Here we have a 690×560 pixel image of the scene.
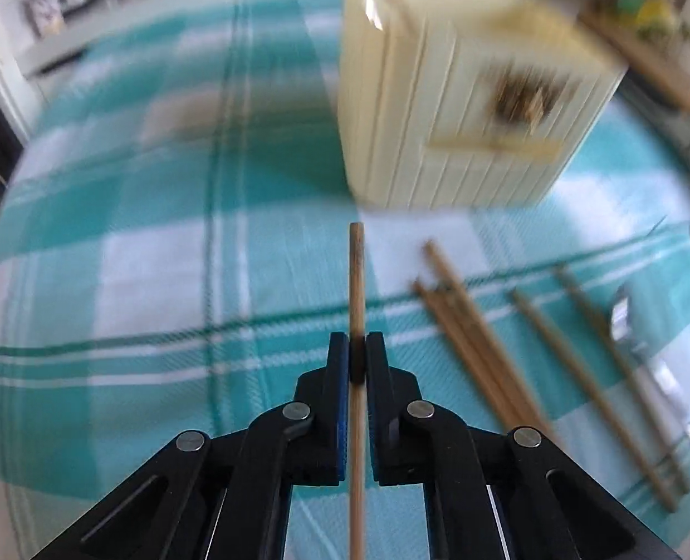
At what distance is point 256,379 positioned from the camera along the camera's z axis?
0.169 meters

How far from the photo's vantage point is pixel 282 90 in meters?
0.281

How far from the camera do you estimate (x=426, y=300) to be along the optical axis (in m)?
0.193

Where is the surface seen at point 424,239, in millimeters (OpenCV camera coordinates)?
(50, -26, 214)

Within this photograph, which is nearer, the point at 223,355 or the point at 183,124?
the point at 223,355

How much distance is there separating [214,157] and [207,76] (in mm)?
138

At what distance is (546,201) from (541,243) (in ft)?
0.153

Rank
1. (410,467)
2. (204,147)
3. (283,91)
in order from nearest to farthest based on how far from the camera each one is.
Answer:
(410,467) → (204,147) → (283,91)

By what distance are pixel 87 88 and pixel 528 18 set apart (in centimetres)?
49.3

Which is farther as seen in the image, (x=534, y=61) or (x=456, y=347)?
(x=456, y=347)

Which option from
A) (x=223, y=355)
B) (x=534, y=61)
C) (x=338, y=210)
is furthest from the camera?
(x=338, y=210)

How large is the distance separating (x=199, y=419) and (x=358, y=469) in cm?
8.8

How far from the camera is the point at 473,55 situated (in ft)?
0.389

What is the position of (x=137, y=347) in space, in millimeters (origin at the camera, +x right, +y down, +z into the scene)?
(-119, 41, 170)

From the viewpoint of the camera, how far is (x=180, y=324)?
179 mm

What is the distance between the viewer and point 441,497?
0.050 m

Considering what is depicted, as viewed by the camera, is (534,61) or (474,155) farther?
(474,155)

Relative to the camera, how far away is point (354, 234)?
0.159m

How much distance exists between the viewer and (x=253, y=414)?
0.161m

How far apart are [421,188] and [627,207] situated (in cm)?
23.3

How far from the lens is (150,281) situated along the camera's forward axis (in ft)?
0.620

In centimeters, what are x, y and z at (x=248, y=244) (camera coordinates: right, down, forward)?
(-5.9, -2.1, 20.5)

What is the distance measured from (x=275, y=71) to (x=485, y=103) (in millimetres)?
244
